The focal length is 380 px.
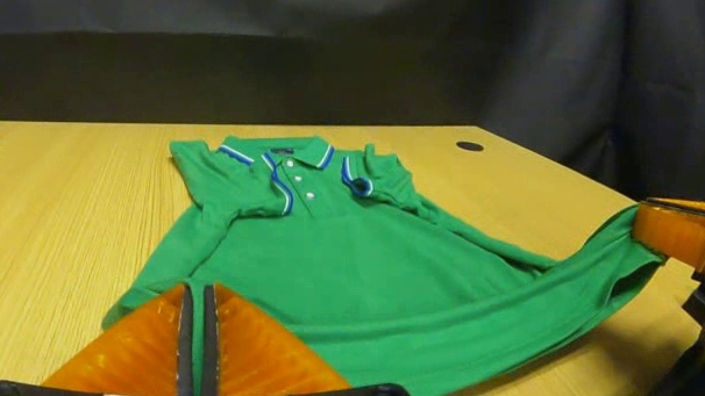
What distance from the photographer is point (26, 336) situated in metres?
0.156

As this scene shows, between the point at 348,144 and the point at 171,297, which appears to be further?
the point at 348,144

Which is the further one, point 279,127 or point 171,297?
point 279,127

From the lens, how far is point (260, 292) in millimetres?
261

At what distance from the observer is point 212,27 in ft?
1.675

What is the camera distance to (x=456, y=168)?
566 mm

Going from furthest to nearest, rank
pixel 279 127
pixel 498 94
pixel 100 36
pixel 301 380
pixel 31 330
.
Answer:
pixel 498 94 > pixel 279 127 > pixel 100 36 > pixel 31 330 > pixel 301 380

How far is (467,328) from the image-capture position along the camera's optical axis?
0.251 meters

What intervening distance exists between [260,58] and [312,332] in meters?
0.514

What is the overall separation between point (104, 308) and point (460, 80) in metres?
0.791

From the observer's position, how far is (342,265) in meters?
0.313

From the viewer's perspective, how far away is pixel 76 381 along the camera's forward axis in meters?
0.063

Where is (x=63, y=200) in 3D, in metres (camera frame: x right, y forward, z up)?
(-0.292, 0.301, -0.013)

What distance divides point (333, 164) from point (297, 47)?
264 millimetres

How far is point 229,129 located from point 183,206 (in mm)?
270

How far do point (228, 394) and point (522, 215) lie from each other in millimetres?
450

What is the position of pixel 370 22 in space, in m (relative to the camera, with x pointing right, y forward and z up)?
(0.055, 0.618, 0.353)

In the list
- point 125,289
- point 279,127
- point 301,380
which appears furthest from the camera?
point 279,127

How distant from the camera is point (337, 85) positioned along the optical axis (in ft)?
2.140

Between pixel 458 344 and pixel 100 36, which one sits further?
pixel 100 36

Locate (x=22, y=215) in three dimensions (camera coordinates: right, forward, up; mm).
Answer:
(-309, 256, -34)

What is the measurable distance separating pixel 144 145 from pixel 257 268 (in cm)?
31.7

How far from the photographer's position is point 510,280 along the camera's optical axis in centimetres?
31.4
